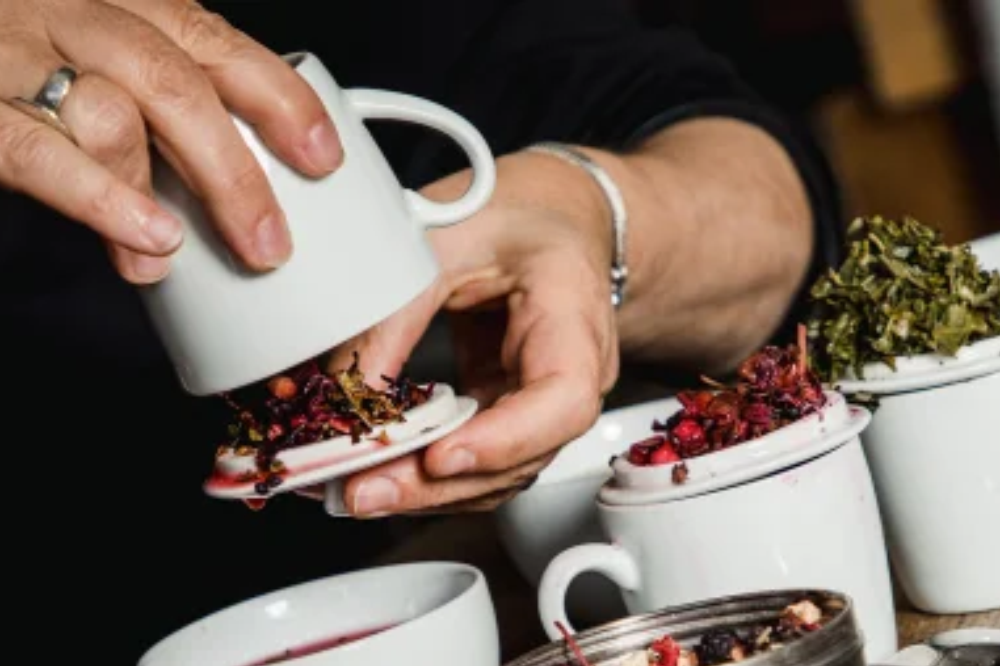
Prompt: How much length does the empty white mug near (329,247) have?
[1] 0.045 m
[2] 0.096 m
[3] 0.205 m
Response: 2

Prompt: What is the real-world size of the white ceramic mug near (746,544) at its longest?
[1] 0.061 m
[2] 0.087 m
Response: 2

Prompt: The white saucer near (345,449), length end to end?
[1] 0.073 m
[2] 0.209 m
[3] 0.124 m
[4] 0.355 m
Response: 1

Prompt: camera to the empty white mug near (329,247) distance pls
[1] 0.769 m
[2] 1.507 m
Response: 1

